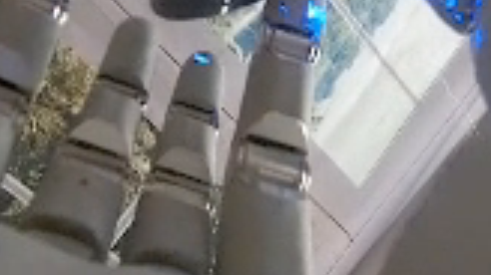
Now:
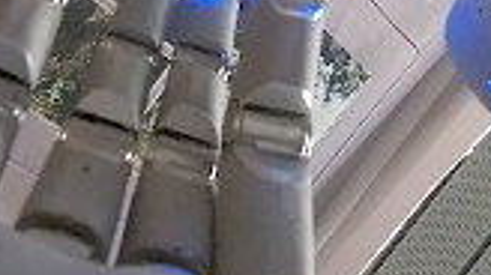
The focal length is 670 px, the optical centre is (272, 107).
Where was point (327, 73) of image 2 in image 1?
hidden
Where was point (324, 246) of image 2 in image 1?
out of view
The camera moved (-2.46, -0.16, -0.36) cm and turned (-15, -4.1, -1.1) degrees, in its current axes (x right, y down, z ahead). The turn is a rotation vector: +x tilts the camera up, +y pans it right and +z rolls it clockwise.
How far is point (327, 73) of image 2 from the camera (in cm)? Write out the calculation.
Match in image 1: hidden, so can't triangulate
Depth: about 72.7 cm
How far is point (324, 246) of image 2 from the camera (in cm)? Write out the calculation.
Match in image 1: out of view, so can't triangulate
Depth: about 80.5 cm
